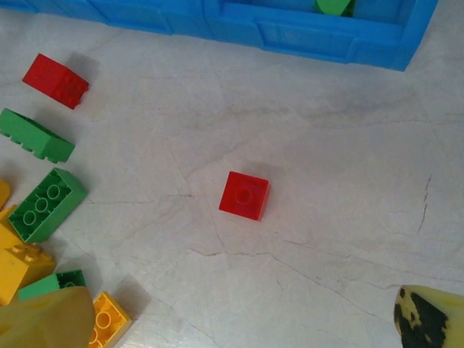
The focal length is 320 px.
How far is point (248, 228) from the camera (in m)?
0.262
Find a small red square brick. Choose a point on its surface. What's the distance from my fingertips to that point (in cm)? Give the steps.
Where the fingertips would meet: at (243, 303), depth: about 9.3 cm
Small red square brick: at (244, 195), depth: about 24.5 cm
Forward = object depth - fingertip depth = 24.5 - 9.3 = 15.2 cm
Right of the fingertips: about 0.4 cm
Down from the fingertips: about -2.6 cm
Straight-line distance = sqrt(forward^2 + right^2 + down^2) = sqrt(15.2^2 + 0.4^2 + (-2.6)^2) = 15.4 cm
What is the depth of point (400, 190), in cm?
24.3
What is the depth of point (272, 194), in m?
0.263
